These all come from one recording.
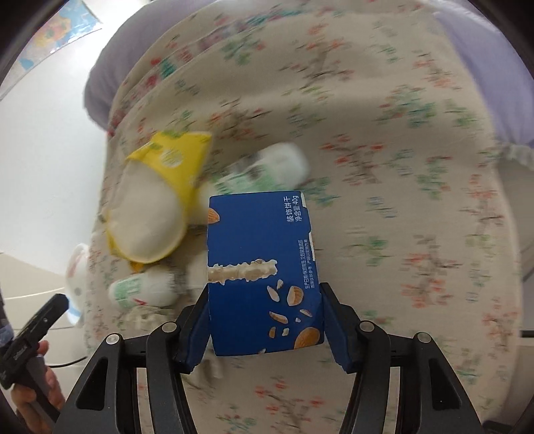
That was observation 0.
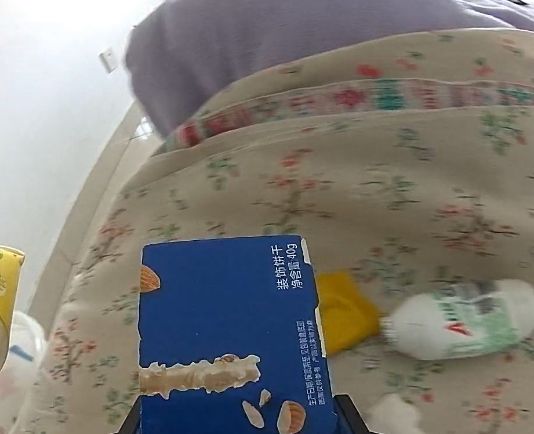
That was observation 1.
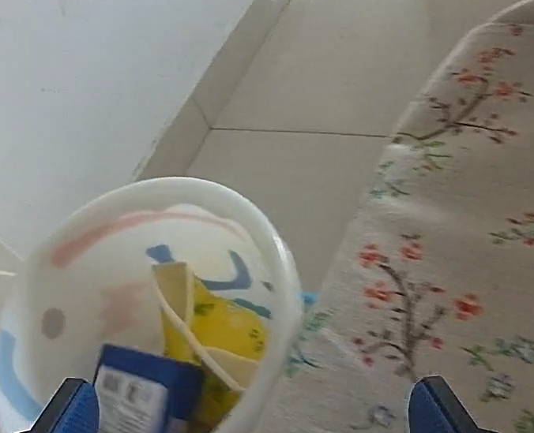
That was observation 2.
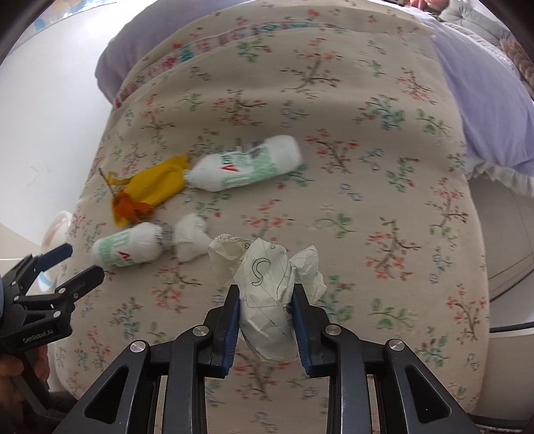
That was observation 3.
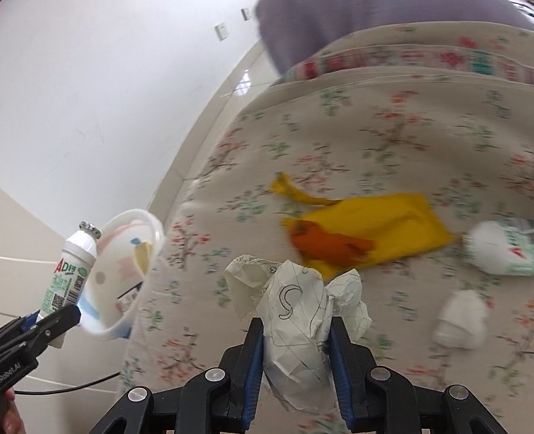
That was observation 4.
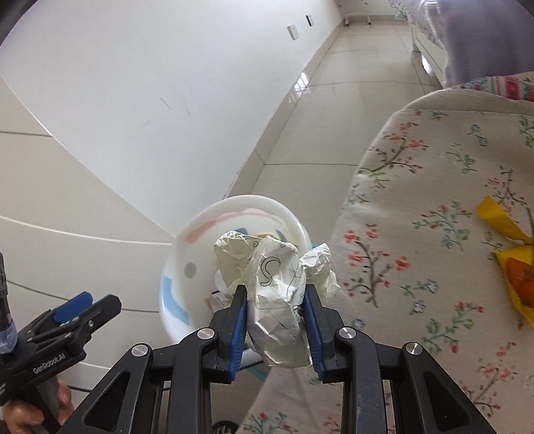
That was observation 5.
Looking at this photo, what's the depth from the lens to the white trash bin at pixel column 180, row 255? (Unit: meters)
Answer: Roughly 0.274 meters.
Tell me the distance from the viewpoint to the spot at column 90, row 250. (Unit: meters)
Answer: Roughly 0.245 meters.
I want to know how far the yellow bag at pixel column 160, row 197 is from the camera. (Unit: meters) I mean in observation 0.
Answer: Roughly 0.126 meters.
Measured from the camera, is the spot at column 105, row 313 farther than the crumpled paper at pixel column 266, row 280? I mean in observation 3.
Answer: Yep.
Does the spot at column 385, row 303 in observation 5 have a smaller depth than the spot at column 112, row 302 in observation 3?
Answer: Yep.
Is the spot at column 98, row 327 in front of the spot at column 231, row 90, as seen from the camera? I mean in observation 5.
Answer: Yep.
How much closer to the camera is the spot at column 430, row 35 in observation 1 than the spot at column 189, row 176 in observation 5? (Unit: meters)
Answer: 0.344 meters.
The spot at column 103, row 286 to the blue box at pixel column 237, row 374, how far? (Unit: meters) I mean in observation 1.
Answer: Roughly 0.247 meters.
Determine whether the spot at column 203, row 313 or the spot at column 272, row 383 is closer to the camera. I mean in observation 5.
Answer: The spot at column 272, row 383.
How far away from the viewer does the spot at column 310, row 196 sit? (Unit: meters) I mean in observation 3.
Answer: Roughly 0.196 meters.
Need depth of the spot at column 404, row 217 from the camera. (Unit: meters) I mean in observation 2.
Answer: Roughly 0.207 meters.
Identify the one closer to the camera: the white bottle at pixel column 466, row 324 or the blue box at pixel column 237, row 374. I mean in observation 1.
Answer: The blue box.
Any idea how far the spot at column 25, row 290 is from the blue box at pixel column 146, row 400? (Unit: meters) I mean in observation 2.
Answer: Roughly 0.104 meters.
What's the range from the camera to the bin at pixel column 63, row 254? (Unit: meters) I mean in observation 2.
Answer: Roughly 0.296 meters.
